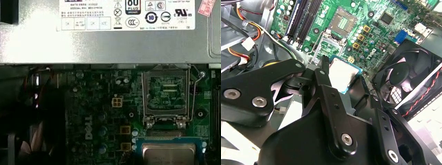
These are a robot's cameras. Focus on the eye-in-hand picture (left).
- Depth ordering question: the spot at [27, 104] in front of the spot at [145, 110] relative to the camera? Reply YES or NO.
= YES
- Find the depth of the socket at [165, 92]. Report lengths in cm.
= 29.4
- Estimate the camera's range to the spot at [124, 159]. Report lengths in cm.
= 15.3
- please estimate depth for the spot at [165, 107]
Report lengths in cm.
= 29.5
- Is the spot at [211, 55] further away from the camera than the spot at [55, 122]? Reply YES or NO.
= NO
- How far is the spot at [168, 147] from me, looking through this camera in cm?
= 15.4
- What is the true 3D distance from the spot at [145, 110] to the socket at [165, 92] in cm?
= 3.0
